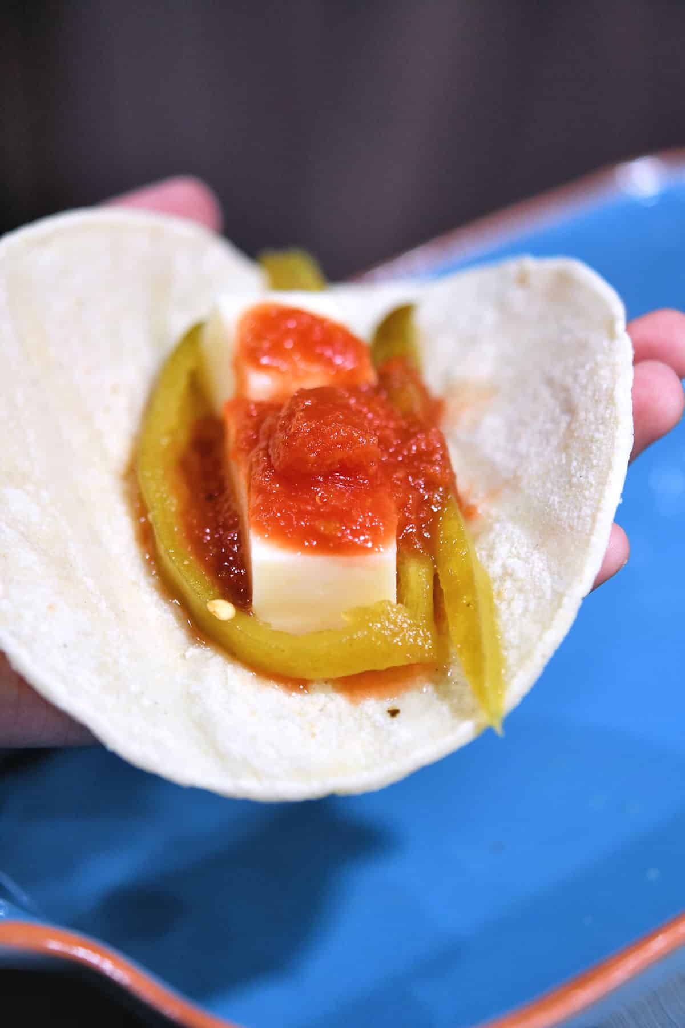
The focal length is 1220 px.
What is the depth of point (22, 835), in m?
0.29
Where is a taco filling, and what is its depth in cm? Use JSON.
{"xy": [313, 498], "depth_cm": 25.1}
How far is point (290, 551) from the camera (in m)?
0.24
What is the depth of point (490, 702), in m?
0.24
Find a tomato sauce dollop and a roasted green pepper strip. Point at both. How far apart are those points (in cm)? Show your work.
Tomato sauce dollop: at (314, 454), depth ≈ 25.0 cm
Roasted green pepper strip: at (245, 629), depth ≈ 25.2 cm
Difference in the image plane ≈ 3.9 cm
Depth difference = 25.2 - 25.0 = 0.2 cm
Total distance = √(difference in the image plane² + depth difference²) = √(3.9² + 0.2²) = 3.9 cm
